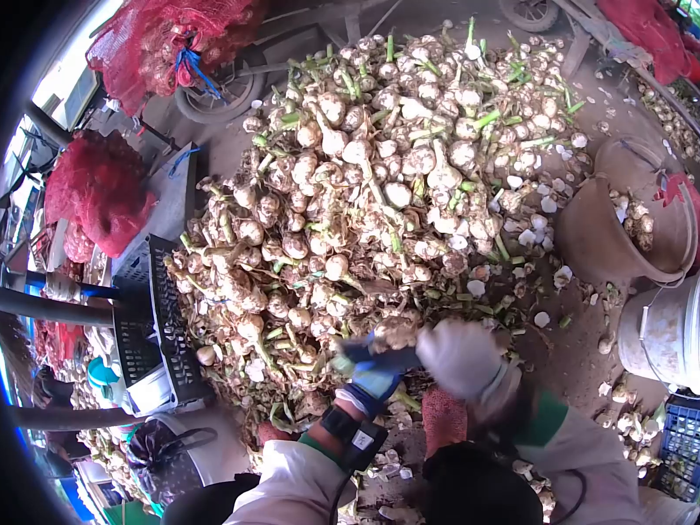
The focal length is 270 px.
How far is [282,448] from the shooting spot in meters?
0.283

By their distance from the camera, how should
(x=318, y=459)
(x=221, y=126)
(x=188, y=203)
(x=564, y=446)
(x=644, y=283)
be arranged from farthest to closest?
(x=221, y=126), (x=188, y=203), (x=644, y=283), (x=318, y=459), (x=564, y=446)

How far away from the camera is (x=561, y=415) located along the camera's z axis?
0.719 ft

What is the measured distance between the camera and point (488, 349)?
0.934 feet

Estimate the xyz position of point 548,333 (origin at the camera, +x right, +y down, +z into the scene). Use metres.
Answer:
(0.441, 0.162, 0.471)

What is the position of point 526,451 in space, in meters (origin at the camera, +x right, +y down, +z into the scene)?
(0.206, 0.238, 0.218)

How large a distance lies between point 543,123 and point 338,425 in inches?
33.28

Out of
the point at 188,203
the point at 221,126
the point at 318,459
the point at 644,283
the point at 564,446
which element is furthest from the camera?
the point at 221,126

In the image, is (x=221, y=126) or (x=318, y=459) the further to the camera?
(x=221, y=126)

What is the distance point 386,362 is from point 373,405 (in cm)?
6.5

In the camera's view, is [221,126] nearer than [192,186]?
No

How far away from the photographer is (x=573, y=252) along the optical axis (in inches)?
17.41

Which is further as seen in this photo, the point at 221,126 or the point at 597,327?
the point at 221,126

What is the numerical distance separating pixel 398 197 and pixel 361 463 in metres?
0.431

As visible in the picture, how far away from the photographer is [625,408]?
0.344 meters

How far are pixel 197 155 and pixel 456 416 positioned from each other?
1.144 m

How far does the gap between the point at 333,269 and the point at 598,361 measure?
67.4 centimetres

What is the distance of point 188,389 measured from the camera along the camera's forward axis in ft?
1.612

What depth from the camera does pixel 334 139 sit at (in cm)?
43.5

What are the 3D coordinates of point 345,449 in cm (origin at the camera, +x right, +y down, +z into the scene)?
(-1.7, 23.7, 28.6)

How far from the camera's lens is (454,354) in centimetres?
28.2

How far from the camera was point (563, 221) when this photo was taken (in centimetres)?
46.0

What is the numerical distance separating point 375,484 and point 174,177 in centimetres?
108.6
